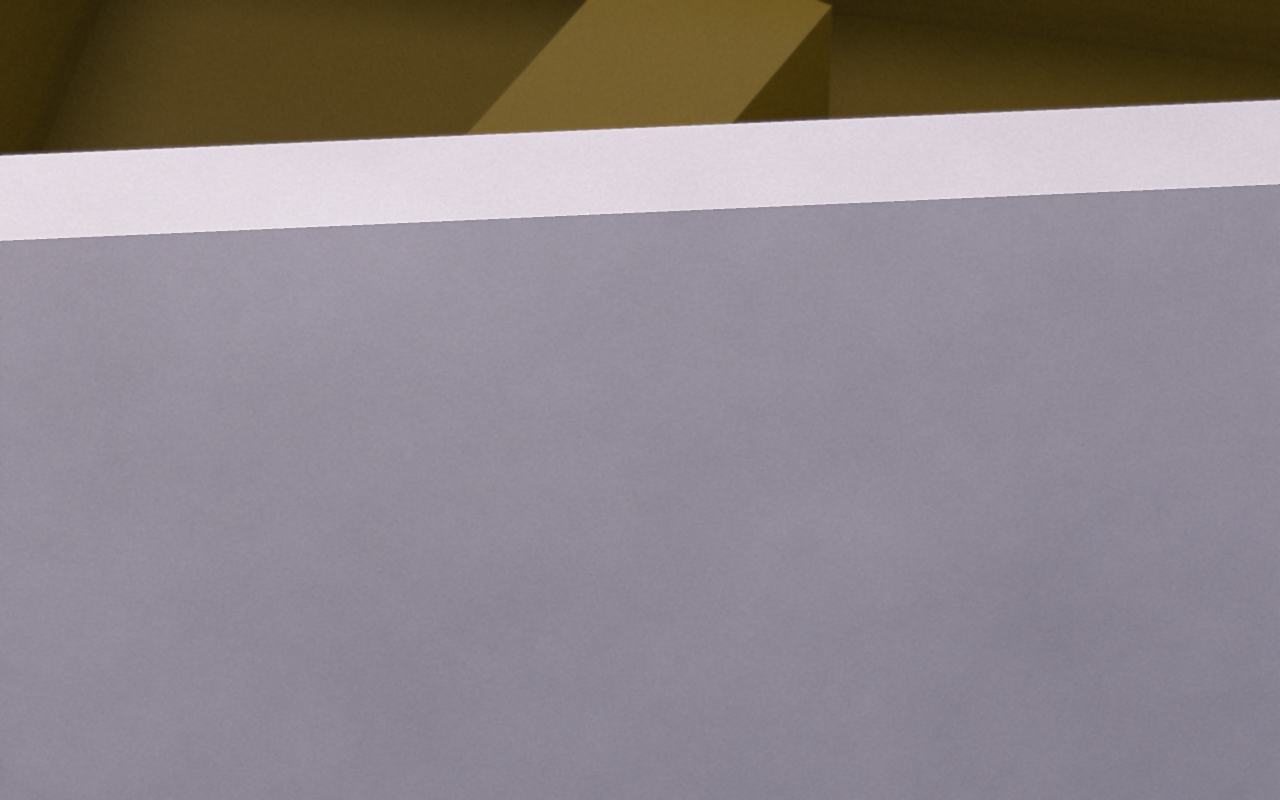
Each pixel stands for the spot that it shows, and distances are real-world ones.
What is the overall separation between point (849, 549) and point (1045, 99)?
826mm

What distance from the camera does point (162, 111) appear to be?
5.737ft

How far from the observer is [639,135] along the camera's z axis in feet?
2.96

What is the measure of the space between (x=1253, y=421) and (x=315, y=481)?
14.8cm

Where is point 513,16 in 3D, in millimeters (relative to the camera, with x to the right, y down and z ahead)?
(-38, -116, 1782)

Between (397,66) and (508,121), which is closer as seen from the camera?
(508,121)

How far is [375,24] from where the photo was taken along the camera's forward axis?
5.837 feet

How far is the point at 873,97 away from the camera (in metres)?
1.75

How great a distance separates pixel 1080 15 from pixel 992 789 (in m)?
0.81

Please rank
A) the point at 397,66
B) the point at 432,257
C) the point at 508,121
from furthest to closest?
the point at 397,66 → the point at 508,121 → the point at 432,257

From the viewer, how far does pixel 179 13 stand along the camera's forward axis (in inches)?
70.20

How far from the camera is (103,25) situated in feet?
5.84

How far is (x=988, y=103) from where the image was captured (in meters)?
1.75

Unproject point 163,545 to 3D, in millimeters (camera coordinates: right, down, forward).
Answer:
(-75, 23, 929)

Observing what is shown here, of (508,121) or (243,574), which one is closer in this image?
(243,574)

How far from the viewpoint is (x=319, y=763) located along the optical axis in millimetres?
964

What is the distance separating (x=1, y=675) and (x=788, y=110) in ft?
2.52

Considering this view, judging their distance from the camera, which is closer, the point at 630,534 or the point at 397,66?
the point at 630,534

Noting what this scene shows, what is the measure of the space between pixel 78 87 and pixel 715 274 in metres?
0.88

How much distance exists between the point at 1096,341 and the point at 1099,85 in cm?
85.1

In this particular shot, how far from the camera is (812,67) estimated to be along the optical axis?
5.556ft

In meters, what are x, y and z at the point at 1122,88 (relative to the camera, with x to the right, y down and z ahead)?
(0.144, -0.093, 1.756)

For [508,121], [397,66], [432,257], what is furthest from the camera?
[397,66]
